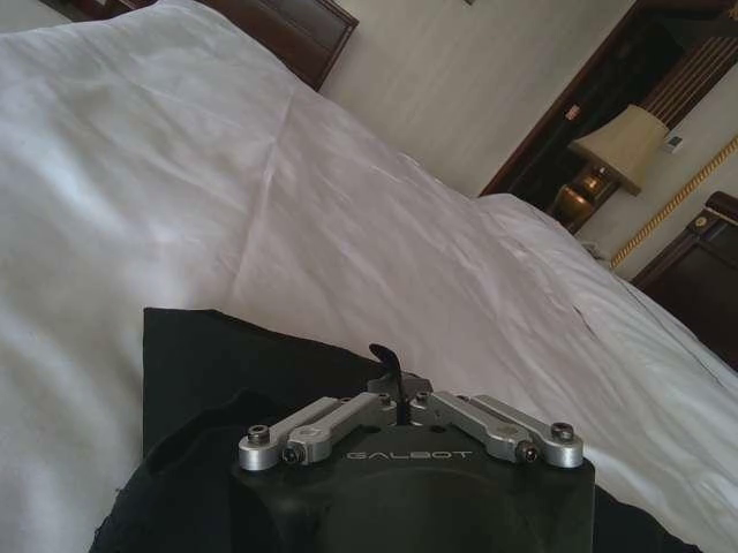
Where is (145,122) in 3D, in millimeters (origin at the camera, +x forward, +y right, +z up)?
(456, -228, 163)

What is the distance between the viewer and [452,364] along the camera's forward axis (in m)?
0.455

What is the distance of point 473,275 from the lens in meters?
0.749

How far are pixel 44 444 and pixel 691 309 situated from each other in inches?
88.54

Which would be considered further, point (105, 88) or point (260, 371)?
point (105, 88)

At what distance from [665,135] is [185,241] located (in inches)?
98.85

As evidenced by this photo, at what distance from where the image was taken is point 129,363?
228mm

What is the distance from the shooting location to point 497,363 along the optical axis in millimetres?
526

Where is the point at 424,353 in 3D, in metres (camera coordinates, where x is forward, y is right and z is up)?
(0.437, 0.051, -0.067)

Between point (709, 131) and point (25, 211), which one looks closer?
point (25, 211)

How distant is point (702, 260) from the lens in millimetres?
1907

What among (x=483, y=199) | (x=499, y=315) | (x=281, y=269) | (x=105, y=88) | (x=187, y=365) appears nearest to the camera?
(x=187, y=365)

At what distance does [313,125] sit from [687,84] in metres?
2.447

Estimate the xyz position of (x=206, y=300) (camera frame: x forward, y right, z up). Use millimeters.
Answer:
(296, -107, -11)

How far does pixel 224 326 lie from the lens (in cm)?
26.9

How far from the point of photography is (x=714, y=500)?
0.618 metres

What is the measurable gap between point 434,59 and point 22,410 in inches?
134.03

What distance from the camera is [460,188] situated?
11.995 feet

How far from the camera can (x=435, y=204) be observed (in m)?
1.003

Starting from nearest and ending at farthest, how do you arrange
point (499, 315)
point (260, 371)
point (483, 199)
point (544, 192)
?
point (260, 371), point (499, 315), point (483, 199), point (544, 192)

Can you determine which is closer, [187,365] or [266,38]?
[187,365]

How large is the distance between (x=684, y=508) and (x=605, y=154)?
2.011 metres

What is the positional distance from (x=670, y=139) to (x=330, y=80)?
2088 mm
